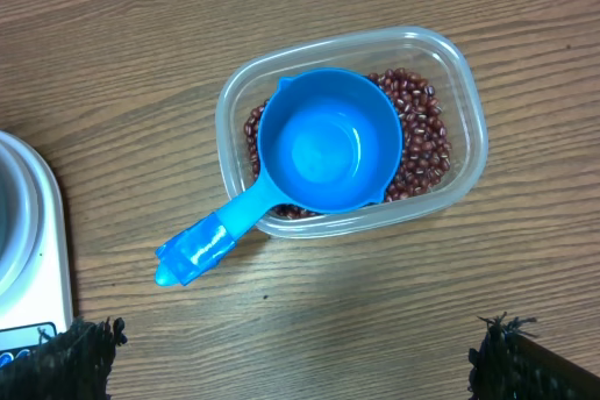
(1) tcp to the scale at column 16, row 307 along the approach axis, how far
Solution: 14.8 cm.
(2) How far do the fingertips need to slide left or right to match up with the scale?
Solution: Left: 21.1 cm.
(3) What's the spacing between the jaw tips and the small blue scoop?
Solution: 19.3 cm.
